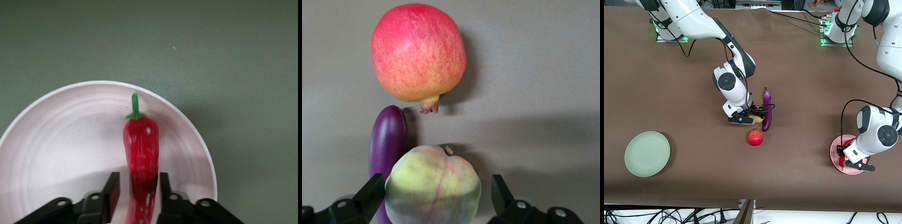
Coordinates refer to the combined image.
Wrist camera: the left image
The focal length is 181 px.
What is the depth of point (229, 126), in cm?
18.1
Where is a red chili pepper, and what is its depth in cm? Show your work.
Pixel: (140, 139)
Edges: (126, 159), (158, 159)
Apparent size = 158 - 126 = 32 px
Real size ≈ 2.6 cm
Distance from the camera = focal length * real size / apparent size = 181 * 2.6 / 32 = 14.7 cm
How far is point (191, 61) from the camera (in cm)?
17.9
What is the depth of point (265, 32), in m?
0.18
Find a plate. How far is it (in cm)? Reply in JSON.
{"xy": [60, 139], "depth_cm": 17.2}
